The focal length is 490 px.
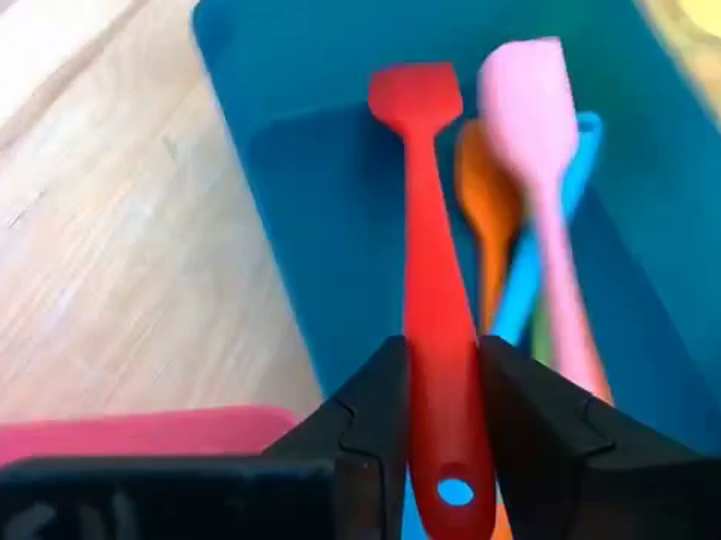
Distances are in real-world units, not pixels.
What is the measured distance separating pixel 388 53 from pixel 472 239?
98 mm

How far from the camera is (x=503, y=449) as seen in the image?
83 millimetres

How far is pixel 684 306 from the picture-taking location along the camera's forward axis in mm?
219

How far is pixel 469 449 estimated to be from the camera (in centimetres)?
8.6

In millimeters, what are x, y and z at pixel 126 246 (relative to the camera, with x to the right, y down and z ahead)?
(-100, -10, 215)

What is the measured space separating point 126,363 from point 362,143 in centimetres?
14.7

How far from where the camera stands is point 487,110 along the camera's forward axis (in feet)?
0.665

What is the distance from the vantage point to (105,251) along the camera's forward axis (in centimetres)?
21.3

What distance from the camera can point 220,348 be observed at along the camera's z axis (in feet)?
0.672

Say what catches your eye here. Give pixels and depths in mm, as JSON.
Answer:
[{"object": "red spatula", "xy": [422, 225], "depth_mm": 131}, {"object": "pink spatula", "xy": [527, 90], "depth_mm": 200}]

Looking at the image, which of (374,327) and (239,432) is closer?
(239,432)

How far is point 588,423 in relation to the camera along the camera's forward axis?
6.4cm

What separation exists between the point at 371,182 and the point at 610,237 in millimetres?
125

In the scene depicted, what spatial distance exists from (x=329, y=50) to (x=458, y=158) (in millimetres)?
78

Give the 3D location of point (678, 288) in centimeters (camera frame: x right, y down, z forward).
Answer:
(15.2, 0.9, 22.0)

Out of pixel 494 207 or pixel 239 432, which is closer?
pixel 239 432

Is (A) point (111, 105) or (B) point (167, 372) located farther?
(A) point (111, 105)

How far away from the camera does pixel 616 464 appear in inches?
2.06
